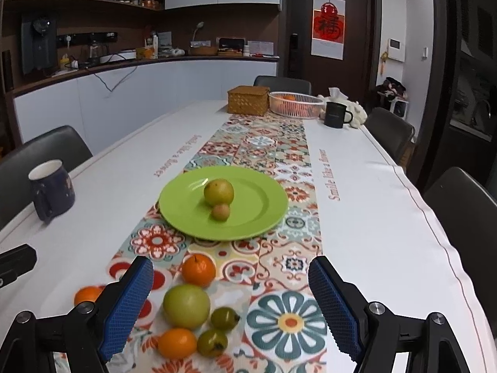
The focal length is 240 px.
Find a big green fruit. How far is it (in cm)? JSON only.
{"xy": [185, 302], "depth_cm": 21.0}
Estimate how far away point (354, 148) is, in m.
0.70
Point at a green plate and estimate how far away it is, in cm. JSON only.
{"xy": [258, 205], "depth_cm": 41.1}
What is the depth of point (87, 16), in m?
1.17
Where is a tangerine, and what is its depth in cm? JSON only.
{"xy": [198, 269], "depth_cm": 26.2}
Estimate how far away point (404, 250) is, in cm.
31.7
